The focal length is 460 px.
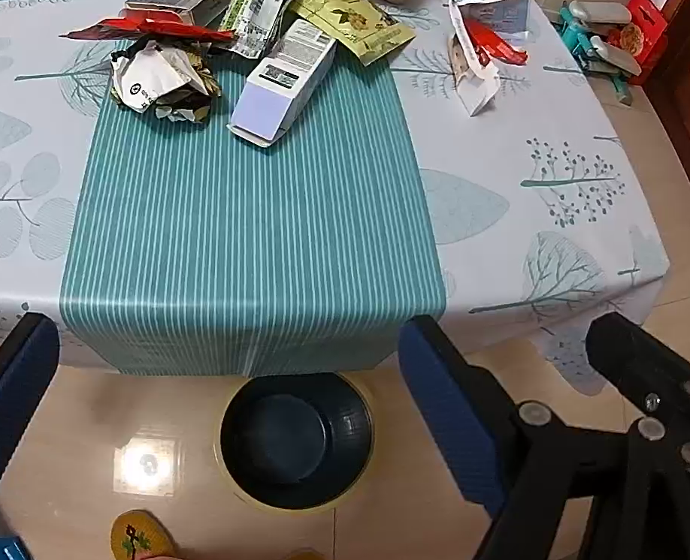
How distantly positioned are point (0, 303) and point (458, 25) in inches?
15.67

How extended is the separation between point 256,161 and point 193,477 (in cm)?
71.9

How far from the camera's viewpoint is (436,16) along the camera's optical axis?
0.416 meters

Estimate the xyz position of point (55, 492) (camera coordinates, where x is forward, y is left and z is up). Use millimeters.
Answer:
(712, 522, -455)

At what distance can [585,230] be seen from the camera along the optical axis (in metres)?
0.337

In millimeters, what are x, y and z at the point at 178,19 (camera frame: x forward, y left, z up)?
(288, 119, 193)

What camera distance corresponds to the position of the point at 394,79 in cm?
35.6

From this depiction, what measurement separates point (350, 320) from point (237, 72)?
207 mm

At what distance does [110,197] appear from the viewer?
0.262 m

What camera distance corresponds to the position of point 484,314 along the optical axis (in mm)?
298

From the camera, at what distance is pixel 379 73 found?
1.167ft

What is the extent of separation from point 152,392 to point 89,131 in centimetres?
67.9

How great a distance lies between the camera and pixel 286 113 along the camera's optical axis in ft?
0.931

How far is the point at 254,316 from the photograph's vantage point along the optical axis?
0.258 metres

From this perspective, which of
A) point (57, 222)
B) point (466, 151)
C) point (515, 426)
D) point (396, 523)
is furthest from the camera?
point (396, 523)

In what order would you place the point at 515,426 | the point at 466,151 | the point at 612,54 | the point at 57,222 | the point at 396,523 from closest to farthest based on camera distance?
the point at 515,426, the point at 57,222, the point at 466,151, the point at 396,523, the point at 612,54

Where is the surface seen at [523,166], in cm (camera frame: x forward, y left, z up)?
(34.6, -14.7, 8.3)

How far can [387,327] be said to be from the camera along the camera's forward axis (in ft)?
0.950

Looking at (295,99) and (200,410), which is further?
(200,410)

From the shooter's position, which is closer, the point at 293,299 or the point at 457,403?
the point at 457,403

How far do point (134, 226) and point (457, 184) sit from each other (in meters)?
0.222

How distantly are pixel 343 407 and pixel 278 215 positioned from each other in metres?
0.515

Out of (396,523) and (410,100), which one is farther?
(396,523)
